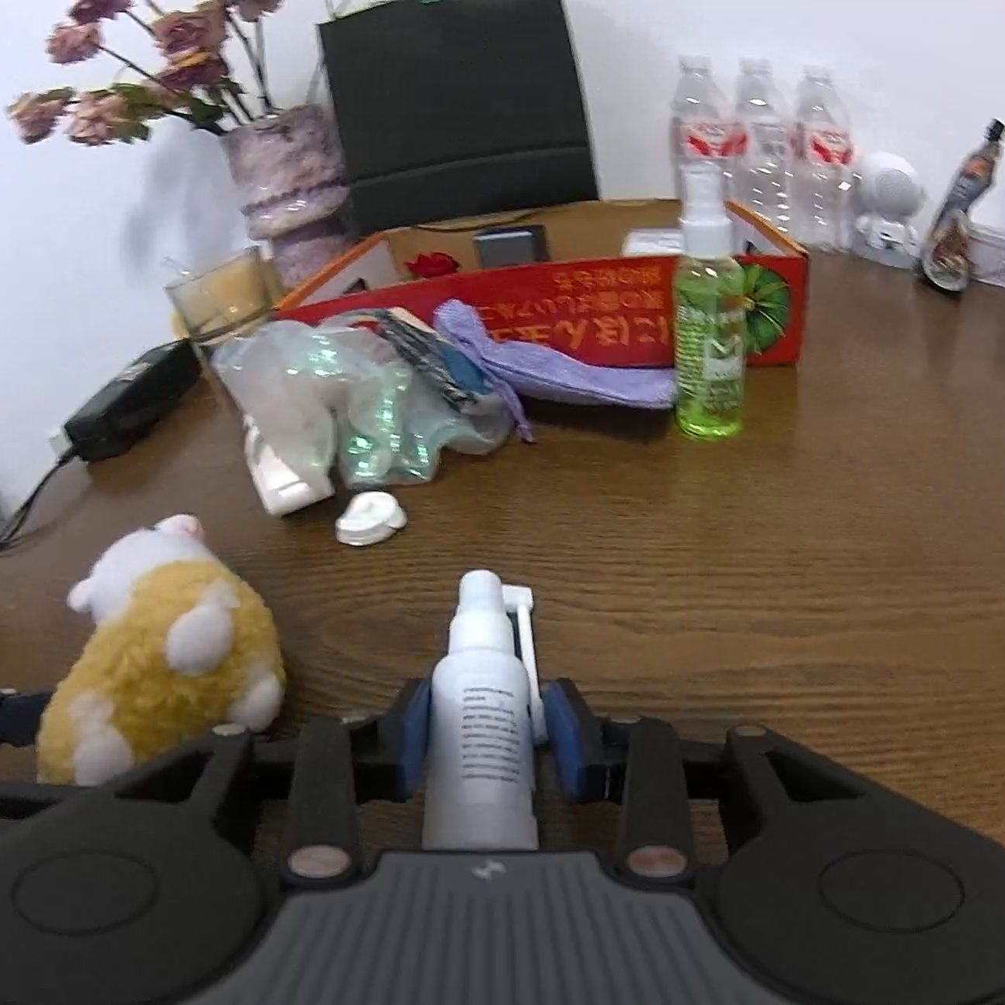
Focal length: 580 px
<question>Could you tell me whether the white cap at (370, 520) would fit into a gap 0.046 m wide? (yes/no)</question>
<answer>yes</answer>
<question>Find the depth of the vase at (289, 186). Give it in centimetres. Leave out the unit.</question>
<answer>49.7</answer>
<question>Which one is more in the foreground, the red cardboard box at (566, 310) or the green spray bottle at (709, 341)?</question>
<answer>green spray bottle</answer>
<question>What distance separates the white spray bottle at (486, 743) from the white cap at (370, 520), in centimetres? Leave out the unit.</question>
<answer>14.2</answer>
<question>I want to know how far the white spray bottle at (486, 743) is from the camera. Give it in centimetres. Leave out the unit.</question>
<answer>12.0</answer>
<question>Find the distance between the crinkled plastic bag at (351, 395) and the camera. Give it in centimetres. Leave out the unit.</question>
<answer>23.1</answer>
